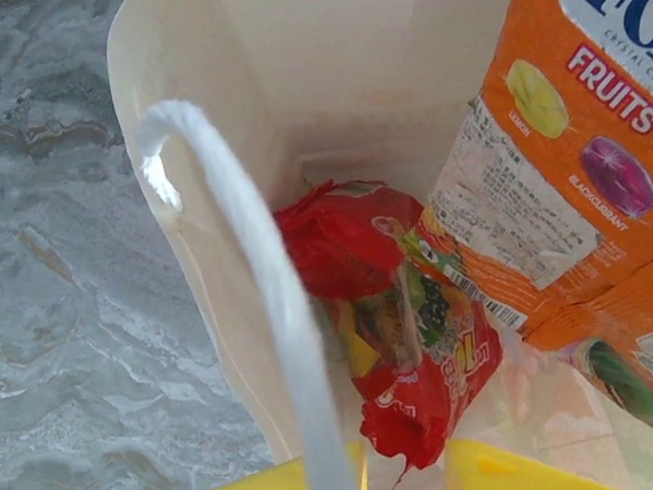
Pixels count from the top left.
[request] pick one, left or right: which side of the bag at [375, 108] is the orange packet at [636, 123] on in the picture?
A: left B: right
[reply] B
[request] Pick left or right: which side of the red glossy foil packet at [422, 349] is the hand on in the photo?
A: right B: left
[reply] B
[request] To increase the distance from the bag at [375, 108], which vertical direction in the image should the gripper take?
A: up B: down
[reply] B
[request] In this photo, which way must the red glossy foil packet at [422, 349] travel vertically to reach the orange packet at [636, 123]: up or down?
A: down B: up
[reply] B
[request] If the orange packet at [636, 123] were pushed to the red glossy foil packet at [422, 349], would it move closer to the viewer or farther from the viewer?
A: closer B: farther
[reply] B
